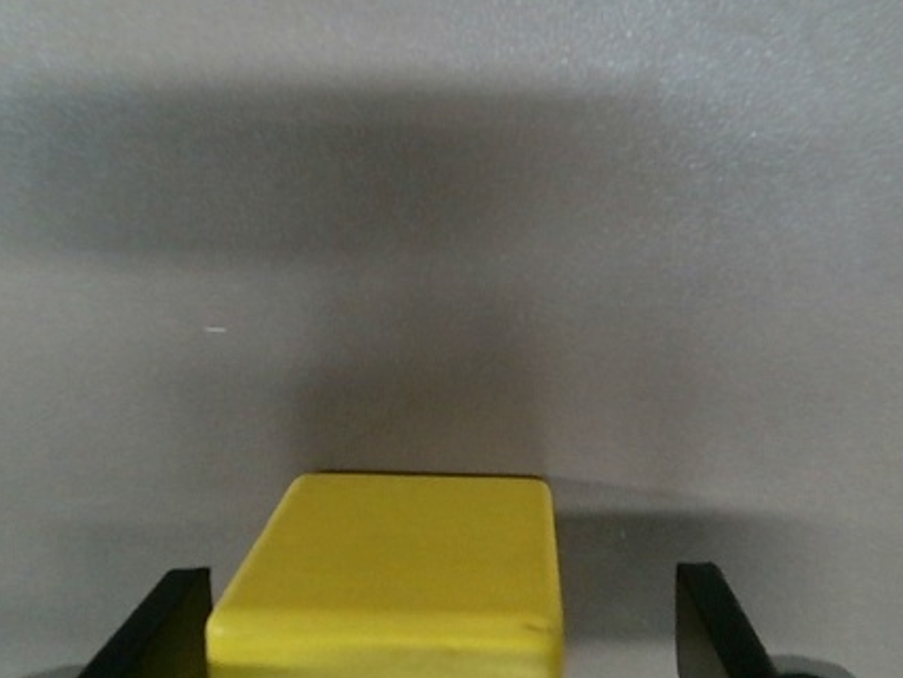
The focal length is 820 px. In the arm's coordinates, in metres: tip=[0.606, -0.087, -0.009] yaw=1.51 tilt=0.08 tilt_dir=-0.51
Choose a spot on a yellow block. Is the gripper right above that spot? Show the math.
Yellow block: pixel (389, 626)
Spot straight below the gripper: (445, 583)
Gap right in the picture ≈ -0.002 m
Gap up in the picture ≈ 0.023 m (measured in the arm's xy plane; from this camera angle, the point appears below the landing spot)
Picture right, in the arm's axes = (cos(yaw), sin(yaw)) = (cos(1.51), sin(1.51)) = (0.061, 0.998)
Picture up, in the arm's axes = (-sin(yaw), cos(yaw)) = (-0.998, 0.061)
Move = gap right * picture right + gap up * picture up = -0.002 * (0.061, 0.998) + 0.023 * (-0.998, 0.061) = (-0.023, -0.001) m
Target = tip + move = (0.606, -0.087) + (-0.023, -0.001) = (0.583, -0.088) m
Distance to move = sqrt((-0.023)^2 + (-0.001)^2) = 0.023 m
Lined up (within 0.02 m)? 0.023 >= 0.02, so no
